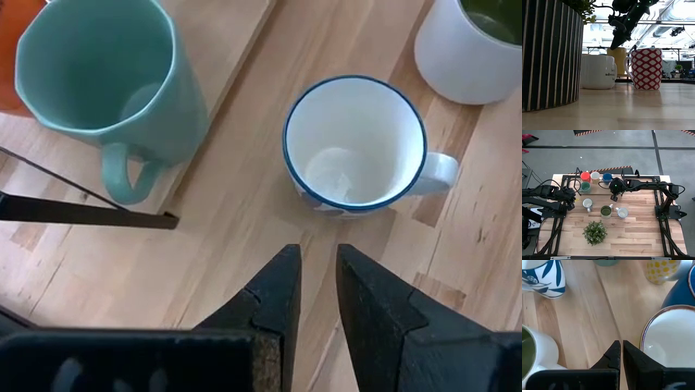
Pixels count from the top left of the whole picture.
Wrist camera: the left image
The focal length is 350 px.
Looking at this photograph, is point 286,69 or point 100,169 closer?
point 100,169

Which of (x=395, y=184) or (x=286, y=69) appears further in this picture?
(x=286, y=69)

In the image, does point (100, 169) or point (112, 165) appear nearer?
point (112, 165)

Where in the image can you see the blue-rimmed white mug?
(354, 141)

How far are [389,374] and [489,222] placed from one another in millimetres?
279

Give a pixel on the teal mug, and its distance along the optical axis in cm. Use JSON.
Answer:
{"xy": [102, 80], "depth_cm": 25.1}

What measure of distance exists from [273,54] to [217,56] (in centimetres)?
6.8

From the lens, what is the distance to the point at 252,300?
0.224 feet

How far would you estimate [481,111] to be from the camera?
0.302 metres

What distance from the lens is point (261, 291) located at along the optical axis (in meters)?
0.073

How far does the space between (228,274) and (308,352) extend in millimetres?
92

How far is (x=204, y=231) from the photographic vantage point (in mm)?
313

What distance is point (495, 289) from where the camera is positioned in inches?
10.76

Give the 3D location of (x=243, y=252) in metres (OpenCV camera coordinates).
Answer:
(-0.014, 0.049, 0.305)

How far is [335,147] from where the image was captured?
30.6 centimetres

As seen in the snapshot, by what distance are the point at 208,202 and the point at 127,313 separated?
116 mm

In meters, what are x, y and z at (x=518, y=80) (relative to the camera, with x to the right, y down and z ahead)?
(0.200, -0.089, 0.257)

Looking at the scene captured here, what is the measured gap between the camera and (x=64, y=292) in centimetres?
31.7

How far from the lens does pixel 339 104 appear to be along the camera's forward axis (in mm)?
234
